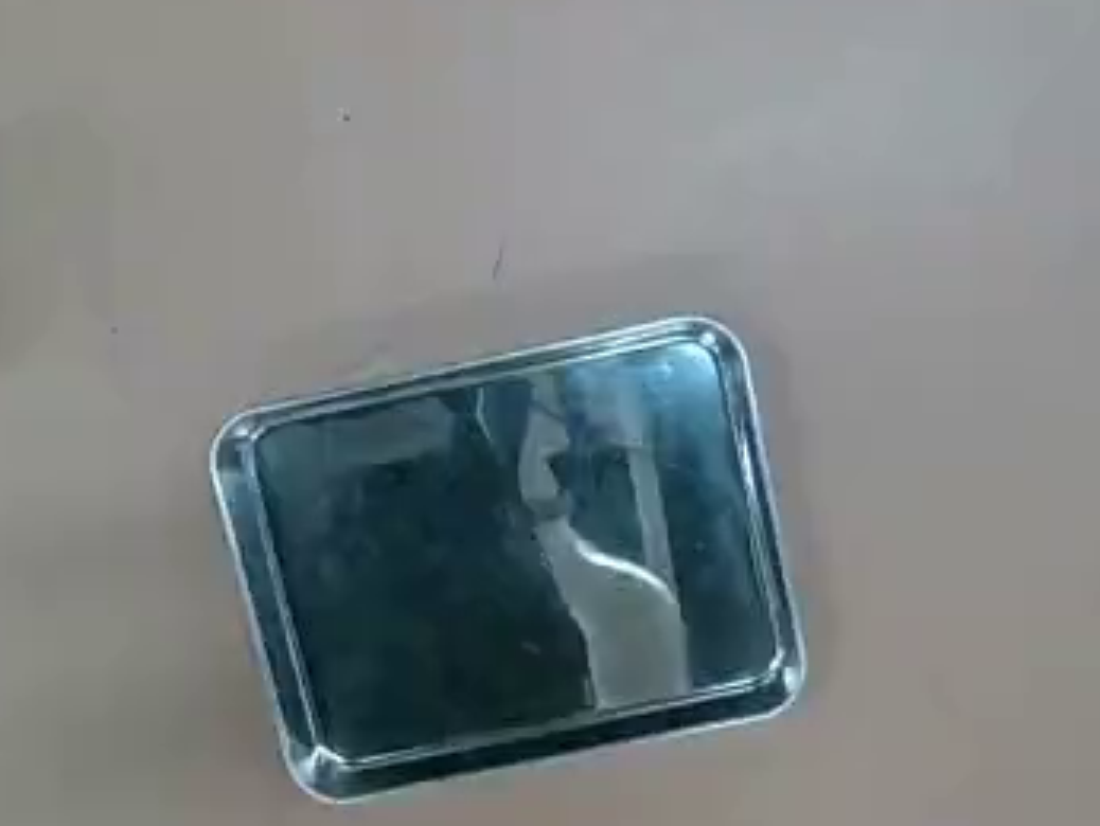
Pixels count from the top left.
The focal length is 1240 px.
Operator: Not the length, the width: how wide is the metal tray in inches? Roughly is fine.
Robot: 10
